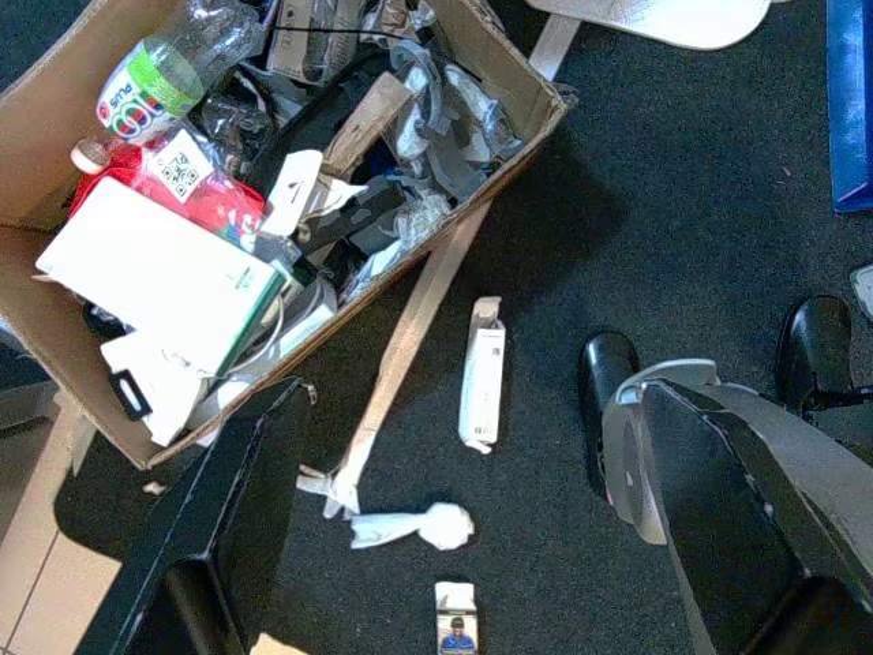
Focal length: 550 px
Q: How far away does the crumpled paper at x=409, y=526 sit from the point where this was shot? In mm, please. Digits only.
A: 630
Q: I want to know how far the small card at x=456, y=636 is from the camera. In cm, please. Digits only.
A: 63.0
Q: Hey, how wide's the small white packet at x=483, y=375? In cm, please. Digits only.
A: 4.4
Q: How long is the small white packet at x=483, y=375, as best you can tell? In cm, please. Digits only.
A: 17.3
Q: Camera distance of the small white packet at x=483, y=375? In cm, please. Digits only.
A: 60.6
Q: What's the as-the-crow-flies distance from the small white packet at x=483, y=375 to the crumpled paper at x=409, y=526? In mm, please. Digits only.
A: 197
